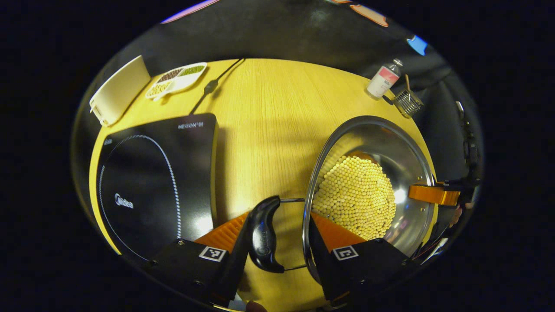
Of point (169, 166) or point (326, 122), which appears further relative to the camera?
point (326, 122)

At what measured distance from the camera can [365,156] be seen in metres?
0.193

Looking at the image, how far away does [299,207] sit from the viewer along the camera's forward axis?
0.162 metres

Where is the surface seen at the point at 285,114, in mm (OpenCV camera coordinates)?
(13, -83, 219)

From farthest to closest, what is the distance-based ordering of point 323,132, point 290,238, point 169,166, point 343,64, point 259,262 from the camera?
point 343,64 > point 323,132 > point 290,238 > point 169,166 > point 259,262

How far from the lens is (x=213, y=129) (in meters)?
0.143

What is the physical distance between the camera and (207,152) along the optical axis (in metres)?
0.130

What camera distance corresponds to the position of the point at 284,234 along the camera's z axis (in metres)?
0.145

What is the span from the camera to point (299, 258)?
0.438 feet

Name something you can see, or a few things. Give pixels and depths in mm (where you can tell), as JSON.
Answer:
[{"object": "yellow wooden table", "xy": [269, 121], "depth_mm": 209}, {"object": "white container", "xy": [119, 89]}, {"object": "black induction cooktop", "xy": [155, 182]}, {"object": "steel pot", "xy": [405, 154]}, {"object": "black side handle", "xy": [265, 234], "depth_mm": 99}]

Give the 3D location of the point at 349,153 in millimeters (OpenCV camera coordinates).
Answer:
(109, -9, 188)

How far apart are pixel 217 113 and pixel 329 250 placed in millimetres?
247

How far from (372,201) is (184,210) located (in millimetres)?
248

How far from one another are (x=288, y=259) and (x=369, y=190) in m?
0.164

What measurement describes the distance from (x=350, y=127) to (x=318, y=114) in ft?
0.372

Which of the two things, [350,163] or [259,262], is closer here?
[259,262]

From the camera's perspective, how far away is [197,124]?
0.140 meters

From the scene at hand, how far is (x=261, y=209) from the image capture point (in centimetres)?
11.5
